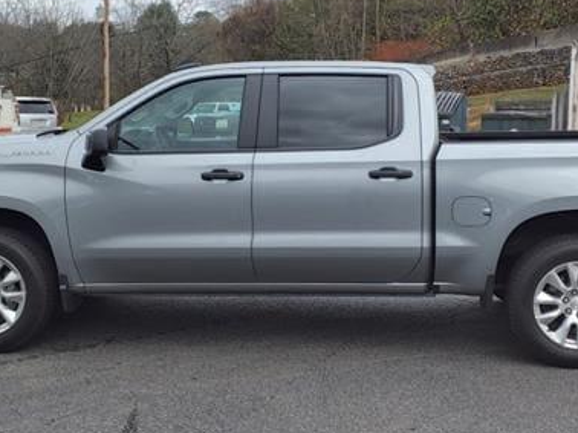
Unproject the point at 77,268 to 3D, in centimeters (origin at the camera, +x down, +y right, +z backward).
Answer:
(34, -138, -528)

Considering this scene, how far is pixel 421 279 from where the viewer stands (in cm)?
509

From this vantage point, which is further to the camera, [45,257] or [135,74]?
[135,74]

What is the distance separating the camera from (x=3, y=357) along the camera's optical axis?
213 inches

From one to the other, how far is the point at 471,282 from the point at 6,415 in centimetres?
282

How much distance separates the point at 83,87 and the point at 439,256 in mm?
53319

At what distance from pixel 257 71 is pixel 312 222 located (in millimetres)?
1094

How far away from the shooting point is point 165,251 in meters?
5.17

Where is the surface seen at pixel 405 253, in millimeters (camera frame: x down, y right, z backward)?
(230, 736, -5023)

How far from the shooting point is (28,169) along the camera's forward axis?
527 centimetres

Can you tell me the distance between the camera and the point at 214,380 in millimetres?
4907

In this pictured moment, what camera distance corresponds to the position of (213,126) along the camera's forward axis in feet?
17.2

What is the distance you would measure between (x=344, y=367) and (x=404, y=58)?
3532 cm

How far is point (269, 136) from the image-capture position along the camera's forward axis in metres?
5.16

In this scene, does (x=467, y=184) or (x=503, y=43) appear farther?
(x=503, y=43)

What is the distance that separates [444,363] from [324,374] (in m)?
0.80

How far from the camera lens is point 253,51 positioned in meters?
49.6

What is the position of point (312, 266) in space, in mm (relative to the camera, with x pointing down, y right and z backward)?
(320, 152, -5109)

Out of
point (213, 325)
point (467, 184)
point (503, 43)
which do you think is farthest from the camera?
point (503, 43)

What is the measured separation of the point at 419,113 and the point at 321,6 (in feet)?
131

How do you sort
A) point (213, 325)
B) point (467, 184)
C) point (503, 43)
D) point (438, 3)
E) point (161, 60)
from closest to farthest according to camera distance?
1. point (467, 184)
2. point (213, 325)
3. point (503, 43)
4. point (438, 3)
5. point (161, 60)

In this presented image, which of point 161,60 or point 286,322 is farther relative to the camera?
point 161,60

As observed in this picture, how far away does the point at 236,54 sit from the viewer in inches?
1987
